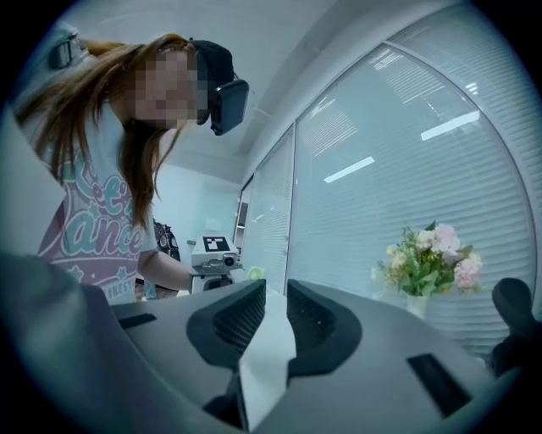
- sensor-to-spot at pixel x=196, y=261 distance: 0.22 meters
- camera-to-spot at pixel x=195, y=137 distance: 2.36 meters
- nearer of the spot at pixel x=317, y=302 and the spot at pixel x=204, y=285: the spot at pixel x=317, y=302
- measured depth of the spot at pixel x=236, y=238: 2.46 meters
